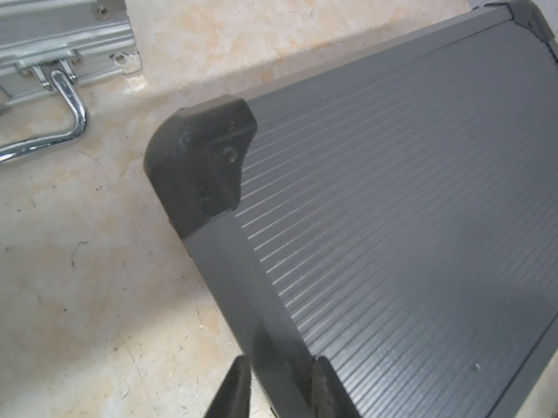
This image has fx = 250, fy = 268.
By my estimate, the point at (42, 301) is 14 cm from the camera.
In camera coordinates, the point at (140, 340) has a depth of 15 cm.
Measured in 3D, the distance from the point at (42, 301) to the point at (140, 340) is 6 cm.
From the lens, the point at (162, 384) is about 15 cm away.
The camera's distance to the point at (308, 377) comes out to 9 cm.
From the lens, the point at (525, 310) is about 14 cm away.
